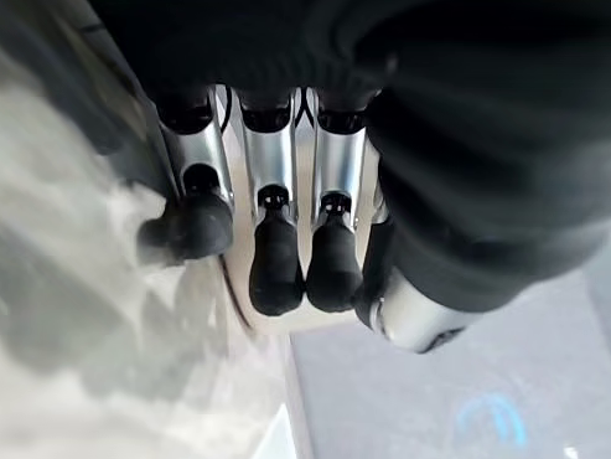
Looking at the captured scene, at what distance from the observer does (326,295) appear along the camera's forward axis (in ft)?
0.393

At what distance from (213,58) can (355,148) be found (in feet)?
0.206

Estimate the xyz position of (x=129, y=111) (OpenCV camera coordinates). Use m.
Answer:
(-0.044, -0.029, 0.101)

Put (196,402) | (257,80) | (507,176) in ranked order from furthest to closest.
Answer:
(196,402) > (257,80) > (507,176)

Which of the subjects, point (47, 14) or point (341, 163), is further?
point (341, 163)

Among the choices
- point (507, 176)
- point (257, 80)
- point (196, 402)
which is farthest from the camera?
point (196, 402)

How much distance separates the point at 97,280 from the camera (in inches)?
2.76

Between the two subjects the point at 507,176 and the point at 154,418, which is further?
the point at 154,418

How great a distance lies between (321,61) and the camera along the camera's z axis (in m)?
0.068

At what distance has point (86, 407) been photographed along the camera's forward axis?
0.196 ft

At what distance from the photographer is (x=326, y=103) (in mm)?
117

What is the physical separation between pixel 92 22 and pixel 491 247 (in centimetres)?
9.3

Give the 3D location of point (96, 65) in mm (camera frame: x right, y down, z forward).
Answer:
(-45, -35, 87)

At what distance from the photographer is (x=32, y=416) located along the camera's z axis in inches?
1.95

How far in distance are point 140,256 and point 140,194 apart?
16 millimetres

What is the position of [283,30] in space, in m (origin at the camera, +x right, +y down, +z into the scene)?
(-0.004, -0.031, 0.064)

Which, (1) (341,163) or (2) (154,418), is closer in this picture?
(2) (154,418)

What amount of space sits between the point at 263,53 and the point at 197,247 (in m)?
0.061

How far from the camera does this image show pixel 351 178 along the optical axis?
13.6 centimetres

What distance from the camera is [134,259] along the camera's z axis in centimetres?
8.6

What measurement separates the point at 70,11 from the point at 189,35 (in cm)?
3.0

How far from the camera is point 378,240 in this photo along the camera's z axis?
11.0cm

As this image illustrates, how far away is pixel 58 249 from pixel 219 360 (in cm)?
8.4
